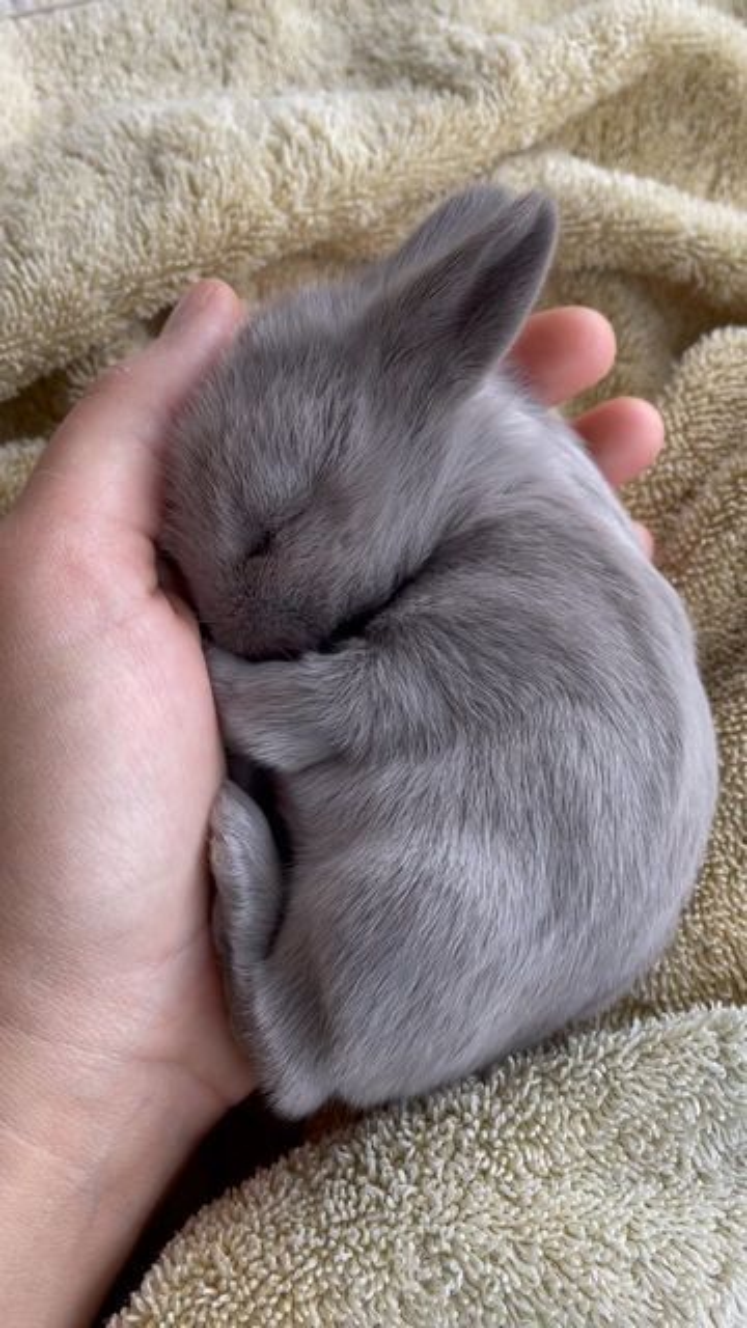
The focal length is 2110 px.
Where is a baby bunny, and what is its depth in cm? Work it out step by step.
Pixel: (426, 679)
Edges: (401, 250), (457, 1071)
Apparent span = √((457 - 401)² + (1071 - 250)²) = 823 px
Physical span ≈ 11.0 cm
Distance = focal length × physical span / apparent span = 2110 × 11.0 / 823 = 28.2 cm
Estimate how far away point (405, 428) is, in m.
0.285
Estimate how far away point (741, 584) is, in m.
0.347
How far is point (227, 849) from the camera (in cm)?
28.8
